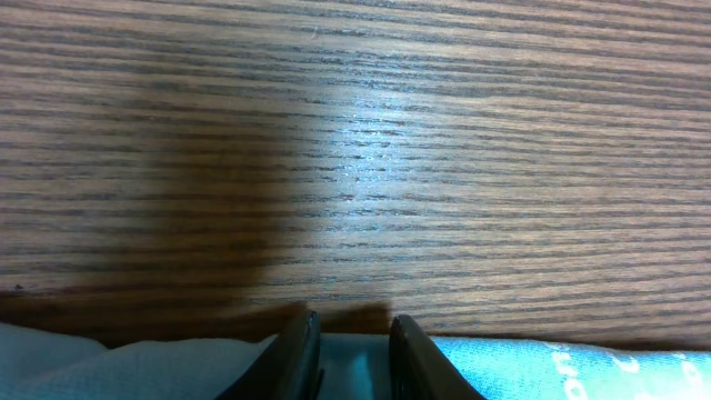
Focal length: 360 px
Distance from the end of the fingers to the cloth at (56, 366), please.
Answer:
approx. 0.068 m
